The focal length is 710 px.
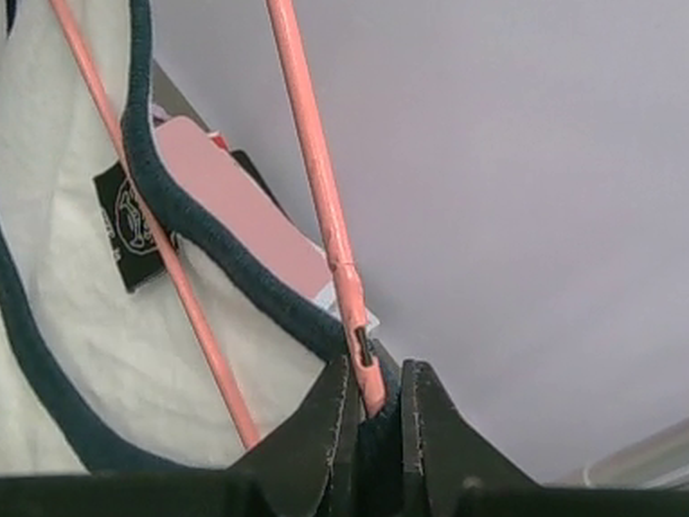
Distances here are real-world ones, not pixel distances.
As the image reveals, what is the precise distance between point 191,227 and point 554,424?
0.576 m

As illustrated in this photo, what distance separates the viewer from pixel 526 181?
61.0 centimetres

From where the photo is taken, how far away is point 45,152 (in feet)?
0.772

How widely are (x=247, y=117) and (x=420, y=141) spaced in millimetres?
202

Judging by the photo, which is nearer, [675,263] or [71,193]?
[71,193]

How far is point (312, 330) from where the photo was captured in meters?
0.157

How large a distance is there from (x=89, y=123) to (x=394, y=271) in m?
0.516

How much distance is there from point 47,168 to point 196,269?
6.9 cm

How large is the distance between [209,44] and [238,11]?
5.3 centimetres

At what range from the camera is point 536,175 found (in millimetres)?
604

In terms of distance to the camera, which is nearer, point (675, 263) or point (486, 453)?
point (486, 453)

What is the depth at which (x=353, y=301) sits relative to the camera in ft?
0.418

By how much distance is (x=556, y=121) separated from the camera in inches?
22.77

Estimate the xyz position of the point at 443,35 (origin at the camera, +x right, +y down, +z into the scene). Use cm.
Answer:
(8.5, -19.0, 60.6)

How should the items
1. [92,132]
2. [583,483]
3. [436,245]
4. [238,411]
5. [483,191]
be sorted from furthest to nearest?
[436,245], [483,191], [583,483], [92,132], [238,411]

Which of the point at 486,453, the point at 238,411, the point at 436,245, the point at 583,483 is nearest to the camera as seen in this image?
the point at 486,453

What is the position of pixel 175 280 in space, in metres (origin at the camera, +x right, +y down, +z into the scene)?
(-0.049, 0.007, 0.211)

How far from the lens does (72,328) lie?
24.0 cm

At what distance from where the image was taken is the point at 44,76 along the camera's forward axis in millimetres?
231

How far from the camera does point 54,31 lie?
0.226 m

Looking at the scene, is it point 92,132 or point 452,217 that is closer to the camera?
point 92,132

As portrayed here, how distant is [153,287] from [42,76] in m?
0.076

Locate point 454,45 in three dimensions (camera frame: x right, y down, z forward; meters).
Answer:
(0.094, -0.181, 0.604)
